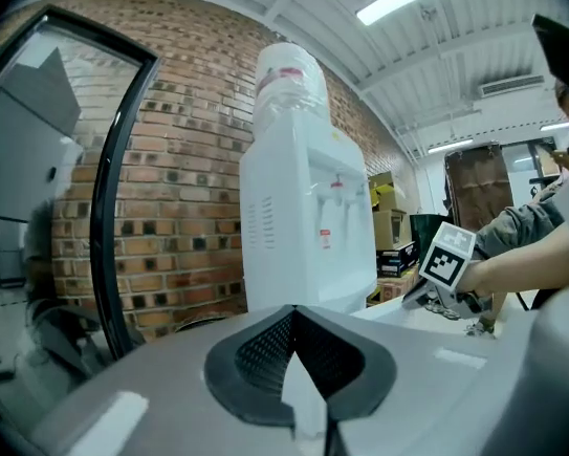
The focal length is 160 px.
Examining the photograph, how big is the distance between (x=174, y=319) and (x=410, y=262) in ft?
4.27

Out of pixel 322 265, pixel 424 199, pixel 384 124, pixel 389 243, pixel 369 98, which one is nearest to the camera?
pixel 322 265

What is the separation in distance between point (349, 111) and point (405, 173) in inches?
103.74

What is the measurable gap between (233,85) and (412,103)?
405.4 centimetres

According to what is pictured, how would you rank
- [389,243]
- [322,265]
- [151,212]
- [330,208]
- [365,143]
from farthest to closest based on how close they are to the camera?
[365,143] > [389,243] > [151,212] > [330,208] > [322,265]

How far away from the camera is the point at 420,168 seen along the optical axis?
13.997ft

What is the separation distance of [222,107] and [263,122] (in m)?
0.41

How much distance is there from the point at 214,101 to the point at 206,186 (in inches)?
16.90

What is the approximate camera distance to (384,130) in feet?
7.87

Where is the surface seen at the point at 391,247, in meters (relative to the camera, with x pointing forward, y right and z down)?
(0.794, 0.612, 0.116)

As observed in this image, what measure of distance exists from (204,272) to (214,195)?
0.29 m

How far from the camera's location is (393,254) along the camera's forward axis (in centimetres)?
79.3

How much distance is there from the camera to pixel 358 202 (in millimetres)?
416

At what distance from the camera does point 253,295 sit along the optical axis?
41.8cm

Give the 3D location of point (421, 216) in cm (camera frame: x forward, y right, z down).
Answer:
(117.1, 126.7, -10.7)

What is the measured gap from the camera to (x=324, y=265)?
323 mm

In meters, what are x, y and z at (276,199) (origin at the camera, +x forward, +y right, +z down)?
(0.325, -0.018, -0.059)

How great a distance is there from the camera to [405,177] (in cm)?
295.4

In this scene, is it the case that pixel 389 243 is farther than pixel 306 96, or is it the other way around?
pixel 389 243

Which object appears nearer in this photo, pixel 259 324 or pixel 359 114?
pixel 259 324

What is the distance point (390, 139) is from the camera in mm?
2606

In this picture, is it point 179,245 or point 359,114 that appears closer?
point 179,245

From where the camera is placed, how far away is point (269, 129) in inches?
13.40
